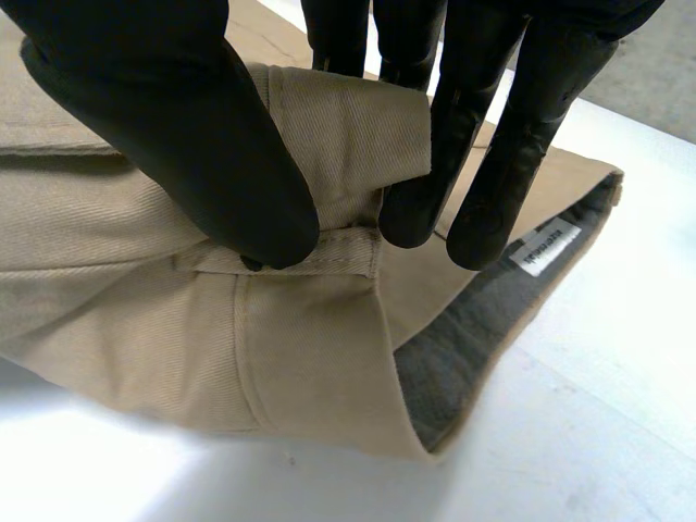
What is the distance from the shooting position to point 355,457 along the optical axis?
0.428 ft

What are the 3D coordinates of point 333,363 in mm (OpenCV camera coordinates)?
(-3, 28, 115)

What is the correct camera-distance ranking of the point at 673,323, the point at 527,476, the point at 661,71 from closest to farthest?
the point at 527,476
the point at 673,323
the point at 661,71

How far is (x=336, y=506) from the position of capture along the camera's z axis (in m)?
0.119

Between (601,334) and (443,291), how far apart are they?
8.2 centimetres

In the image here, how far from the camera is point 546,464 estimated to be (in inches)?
5.64

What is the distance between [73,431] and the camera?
0.388 ft

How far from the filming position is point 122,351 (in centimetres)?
12.0

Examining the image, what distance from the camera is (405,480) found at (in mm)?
129

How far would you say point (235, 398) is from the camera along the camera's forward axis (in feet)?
0.382

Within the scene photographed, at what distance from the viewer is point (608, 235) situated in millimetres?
279

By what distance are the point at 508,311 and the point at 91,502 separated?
0.559 feet

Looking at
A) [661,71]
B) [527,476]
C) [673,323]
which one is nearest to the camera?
[527,476]

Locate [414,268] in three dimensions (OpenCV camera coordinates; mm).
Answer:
(33, 5, 200)

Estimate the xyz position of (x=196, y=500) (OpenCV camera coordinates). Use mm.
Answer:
(-39, 64, 112)

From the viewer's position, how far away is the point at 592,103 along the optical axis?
585 mm

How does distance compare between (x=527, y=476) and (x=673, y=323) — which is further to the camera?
(x=673, y=323)

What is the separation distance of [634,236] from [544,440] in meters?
0.202

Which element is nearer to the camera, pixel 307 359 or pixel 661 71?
pixel 307 359

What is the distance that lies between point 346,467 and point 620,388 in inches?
4.96

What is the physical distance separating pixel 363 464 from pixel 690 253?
0.933ft

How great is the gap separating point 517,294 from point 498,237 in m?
0.105

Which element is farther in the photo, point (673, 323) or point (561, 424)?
point (673, 323)
